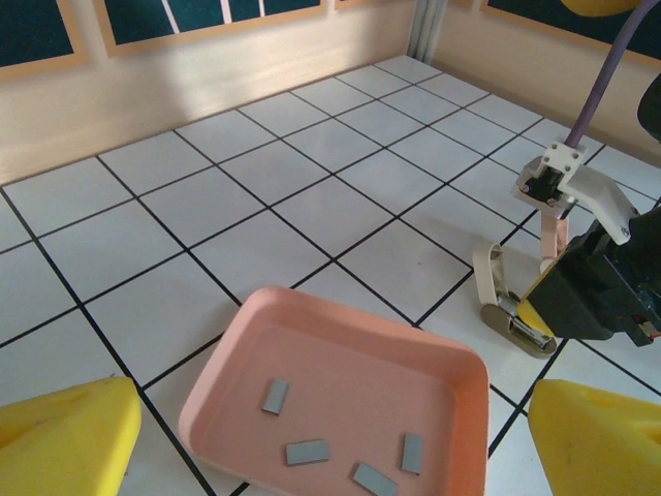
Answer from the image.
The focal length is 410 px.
### What's the camera depth reading for the surface at x=614, y=265, in inches?
9.6

### Using depth, how far is the surface at x=98, y=424 from the surface at x=357, y=359, in inches?
10.3

### In this picture, how far from the camera is the surface at x=619, y=51, in inches?
9.1

### What's the camera's distance to the surface at x=498, y=135, in inches?
23.8

### Quick one: depth of the surface at x=72, y=247, in inches?
15.0

### Quick one: depth of the surface at x=187, y=479, in inches?
10.1

